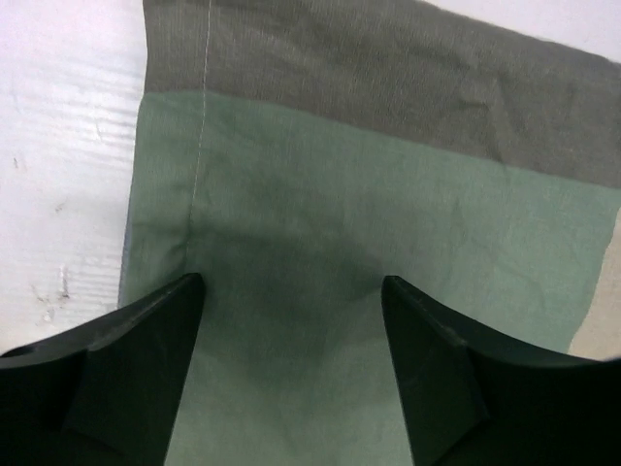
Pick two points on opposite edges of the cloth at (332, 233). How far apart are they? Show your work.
Physical size ≈ 21.7 cm
Edge pixels: (128, 233), (611, 233)
Size in pixels = 611 - 128 = 483 px
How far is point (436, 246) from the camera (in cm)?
16.5
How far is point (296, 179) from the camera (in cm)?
14.9
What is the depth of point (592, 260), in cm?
18.1
